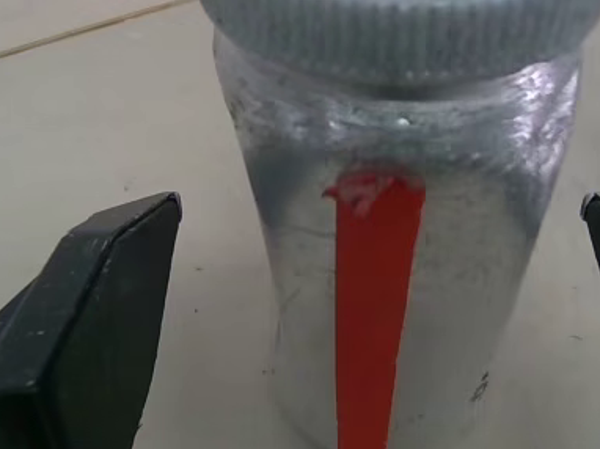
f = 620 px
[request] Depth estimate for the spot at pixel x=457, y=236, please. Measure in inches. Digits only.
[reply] 3.0
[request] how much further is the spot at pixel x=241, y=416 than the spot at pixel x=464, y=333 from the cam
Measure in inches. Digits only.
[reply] 1.3
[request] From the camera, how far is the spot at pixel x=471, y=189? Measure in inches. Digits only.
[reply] 2.8
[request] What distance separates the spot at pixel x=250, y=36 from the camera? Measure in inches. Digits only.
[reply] 2.4
